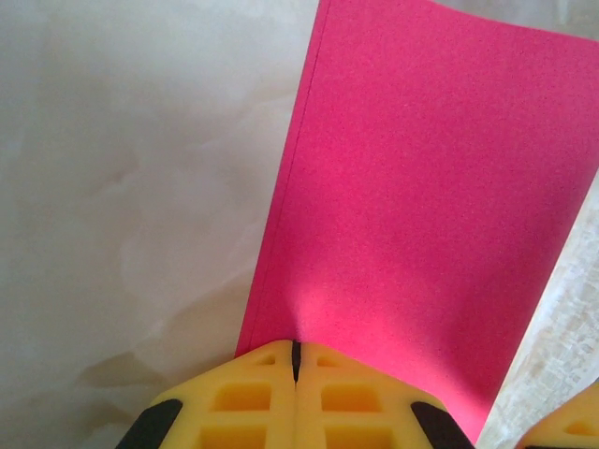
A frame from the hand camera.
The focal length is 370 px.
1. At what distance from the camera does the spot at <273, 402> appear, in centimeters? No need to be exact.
6 centimeters
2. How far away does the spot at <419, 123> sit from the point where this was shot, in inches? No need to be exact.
3 inches
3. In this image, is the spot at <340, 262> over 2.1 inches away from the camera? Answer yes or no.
yes
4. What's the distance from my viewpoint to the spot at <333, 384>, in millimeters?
70 millimeters
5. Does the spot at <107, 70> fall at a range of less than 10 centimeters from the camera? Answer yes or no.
yes
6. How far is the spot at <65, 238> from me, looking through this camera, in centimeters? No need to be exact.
6 centimeters
